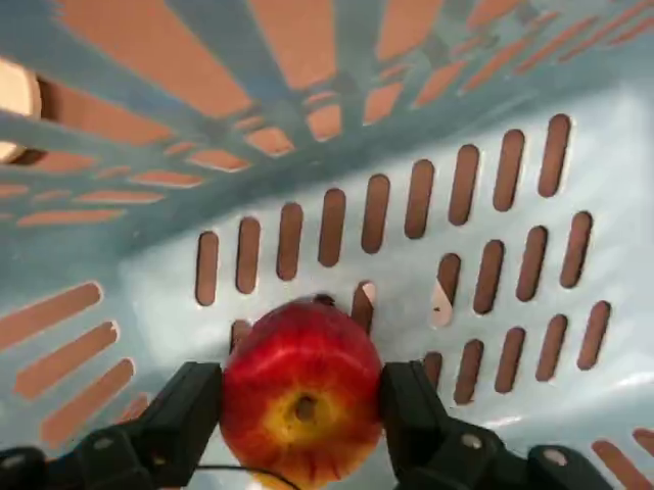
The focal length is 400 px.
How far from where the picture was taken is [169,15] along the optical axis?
17.7 centimetres

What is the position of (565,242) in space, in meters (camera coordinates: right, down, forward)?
(0.114, -0.003, 0.190)

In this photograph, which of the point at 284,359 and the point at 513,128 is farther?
the point at 513,128

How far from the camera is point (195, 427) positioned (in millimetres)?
111

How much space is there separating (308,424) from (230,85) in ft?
0.49

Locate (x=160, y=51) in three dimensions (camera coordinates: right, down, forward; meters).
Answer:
(-0.077, -0.091, 0.180)

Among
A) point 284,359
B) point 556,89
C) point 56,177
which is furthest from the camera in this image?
point 556,89

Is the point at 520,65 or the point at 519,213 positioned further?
the point at 519,213

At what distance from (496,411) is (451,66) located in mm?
176

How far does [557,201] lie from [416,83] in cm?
11.1

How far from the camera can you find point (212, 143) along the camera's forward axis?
11.1 cm

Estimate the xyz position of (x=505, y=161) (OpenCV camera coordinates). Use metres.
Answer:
(0.082, -0.041, 0.184)

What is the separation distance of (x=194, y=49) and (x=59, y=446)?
17.0cm

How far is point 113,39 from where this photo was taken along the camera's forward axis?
179 millimetres

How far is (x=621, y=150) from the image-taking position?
181 mm

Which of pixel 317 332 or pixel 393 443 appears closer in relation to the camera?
pixel 393 443

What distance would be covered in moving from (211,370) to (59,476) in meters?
0.05

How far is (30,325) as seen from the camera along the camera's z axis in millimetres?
140

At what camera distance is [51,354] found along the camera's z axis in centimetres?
14.6

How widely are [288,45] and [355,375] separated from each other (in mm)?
145

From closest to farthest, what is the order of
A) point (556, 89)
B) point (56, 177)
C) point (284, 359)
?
1. point (56, 177)
2. point (284, 359)
3. point (556, 89)

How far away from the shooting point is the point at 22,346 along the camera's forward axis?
0.14 meters

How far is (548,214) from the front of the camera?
188 mm
